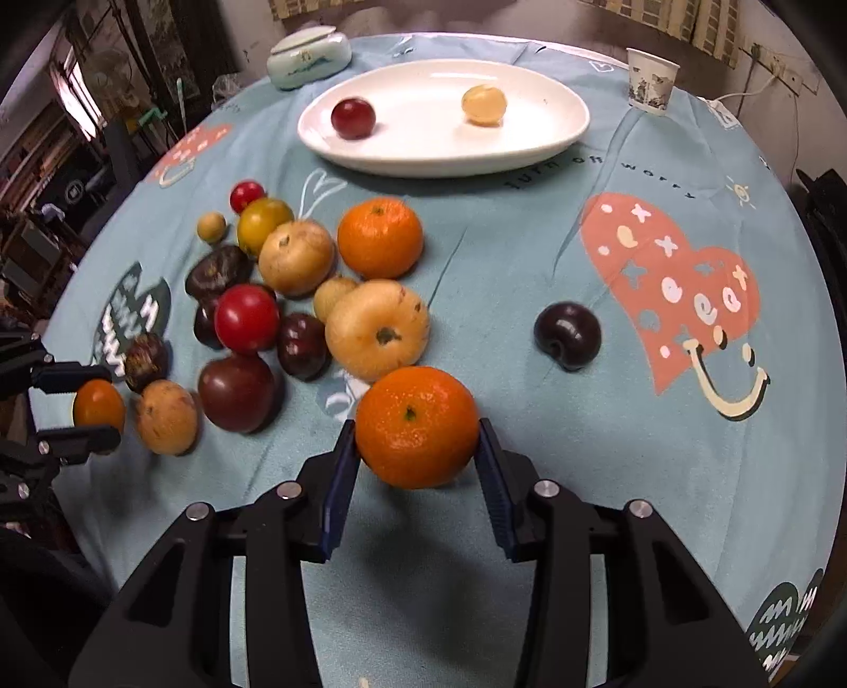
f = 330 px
Question: To slide the pale yellow fruit at 483,105 horizontally in the image until it touches the red fruit at 353,118, which way does the pale yellow fruit at 483,105 move, left or right?
Options: left | right
Answer: left

Question: If a pointer landed on the red tomato at 247,318 when it was meant for the orange mandarin at 416,426, which direction would correct it, left or right?
Options: right | left
Answer: right

Question: If this image were displayed normally, would the red tomato at 247,318 show up on the left or right half?
Options: right | left
Answer: left

Question: Using a camera frame where z increases straight out from the lens, is the z value of the pale yellow fruit at 483,105 smaller than that of the pale apple-like fruit at 377,328?
Options: no | yes
Answer: no

Question: If a banner gradually covered the image from the bottom up, which of the red fruit at 353,118 or the red tomato at 247,318 would be hidden first?
Options: the red tomato | the red fruit
Answer: the red tomato

